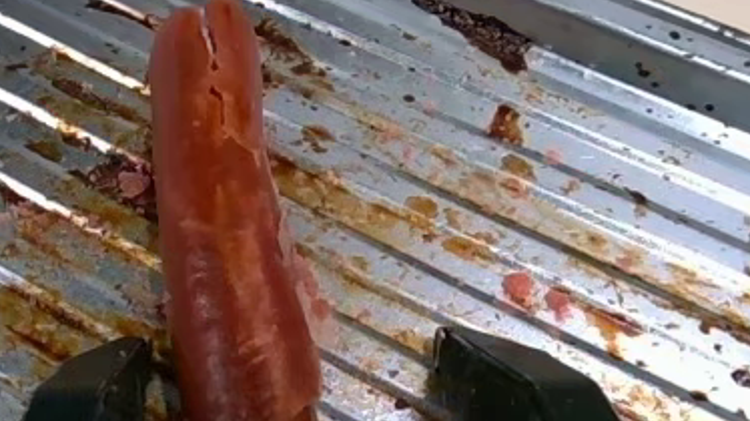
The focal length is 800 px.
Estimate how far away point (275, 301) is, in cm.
9.4
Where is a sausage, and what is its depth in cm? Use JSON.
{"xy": [237, 287], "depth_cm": 9.4}
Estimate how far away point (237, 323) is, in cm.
9.2
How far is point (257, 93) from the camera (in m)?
0.11
